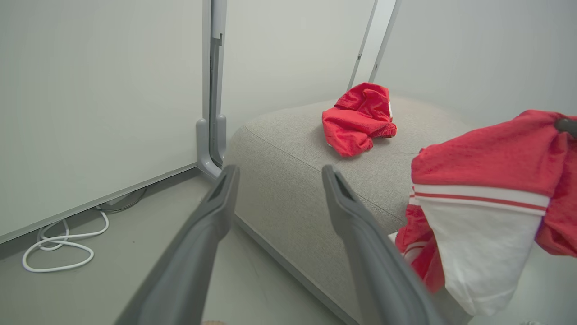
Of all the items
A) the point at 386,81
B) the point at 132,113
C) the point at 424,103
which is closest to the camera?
the point at 132,113

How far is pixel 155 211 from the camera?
2.214 ft

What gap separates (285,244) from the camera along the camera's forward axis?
1.510ft

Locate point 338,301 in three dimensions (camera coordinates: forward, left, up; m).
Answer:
(0.402, -0.094, -0.271)

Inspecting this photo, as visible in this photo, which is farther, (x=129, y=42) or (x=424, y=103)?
(x=424, y=103)

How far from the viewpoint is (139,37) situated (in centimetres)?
49.5

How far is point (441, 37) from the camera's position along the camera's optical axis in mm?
1160

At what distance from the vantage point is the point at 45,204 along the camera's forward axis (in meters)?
0.481

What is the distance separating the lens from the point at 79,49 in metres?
0.422

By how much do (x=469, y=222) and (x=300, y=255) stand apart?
1.020ft

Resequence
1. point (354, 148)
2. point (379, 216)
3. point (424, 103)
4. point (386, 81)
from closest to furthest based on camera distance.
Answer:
point (379, 216) < point (354, 148) < point (424, 103) < point (386, 81)

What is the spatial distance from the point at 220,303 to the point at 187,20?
27.36 inches

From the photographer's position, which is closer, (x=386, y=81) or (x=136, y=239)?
(x=136, y=239)

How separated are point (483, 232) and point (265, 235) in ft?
1.316

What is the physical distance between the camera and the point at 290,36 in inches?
34.41

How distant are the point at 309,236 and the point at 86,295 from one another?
496mm

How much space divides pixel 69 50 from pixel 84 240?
1.505 ft

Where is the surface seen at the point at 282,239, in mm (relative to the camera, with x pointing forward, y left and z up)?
(461, 11, -175)

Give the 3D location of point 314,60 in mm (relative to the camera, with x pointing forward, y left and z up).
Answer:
(1077, -130, 468)

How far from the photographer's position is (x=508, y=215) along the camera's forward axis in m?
0.181

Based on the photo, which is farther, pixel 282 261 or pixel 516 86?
pixel 516 86

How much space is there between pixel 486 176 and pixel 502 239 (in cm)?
5.6

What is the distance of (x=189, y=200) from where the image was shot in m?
0.734
